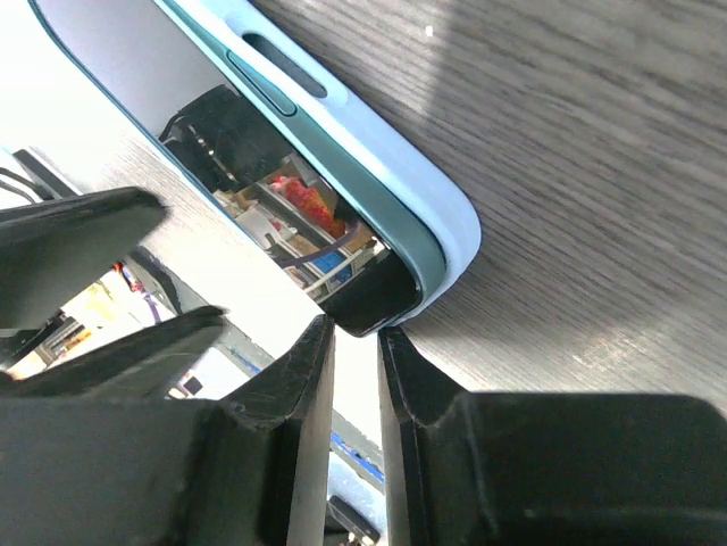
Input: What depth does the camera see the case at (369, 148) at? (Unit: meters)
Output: 0.080
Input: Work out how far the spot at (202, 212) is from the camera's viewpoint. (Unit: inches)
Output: 7.3
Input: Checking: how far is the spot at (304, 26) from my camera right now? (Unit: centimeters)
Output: 7.5
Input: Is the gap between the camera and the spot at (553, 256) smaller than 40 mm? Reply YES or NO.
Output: NO
